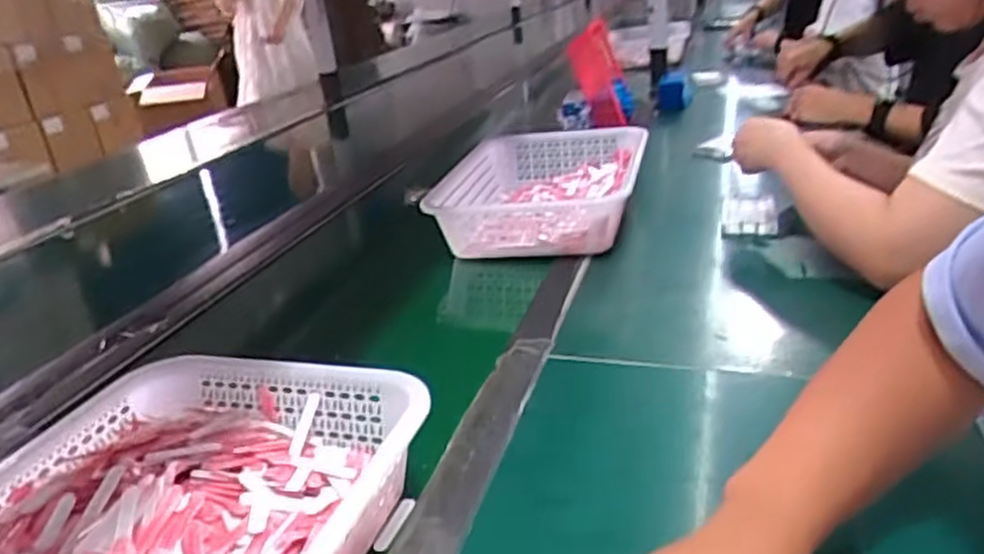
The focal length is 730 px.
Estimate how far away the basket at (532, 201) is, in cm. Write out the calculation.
Opposite edges: (418, 204), (633, 188)
Actual size ≈ 31.3 cm
Size in the image = √((633 - 418)² + (204 - 188)²) = 216 px
Distance from the camera = focal length · actual size / size in the image = 730 · 31.3 / 216 = 105.8 cm
